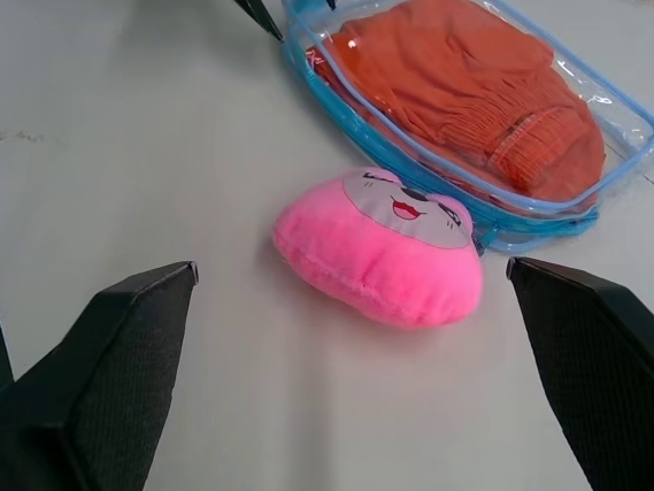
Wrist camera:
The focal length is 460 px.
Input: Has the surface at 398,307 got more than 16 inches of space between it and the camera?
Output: No
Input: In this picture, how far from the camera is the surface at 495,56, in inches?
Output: 12.2 inches
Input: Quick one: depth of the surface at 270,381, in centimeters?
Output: 19.3 centimeters
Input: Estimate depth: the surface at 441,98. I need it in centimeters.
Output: 28.4 centimeters
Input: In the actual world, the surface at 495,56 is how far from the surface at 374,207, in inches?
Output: 7.7 inches
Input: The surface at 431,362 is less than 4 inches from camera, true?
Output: No
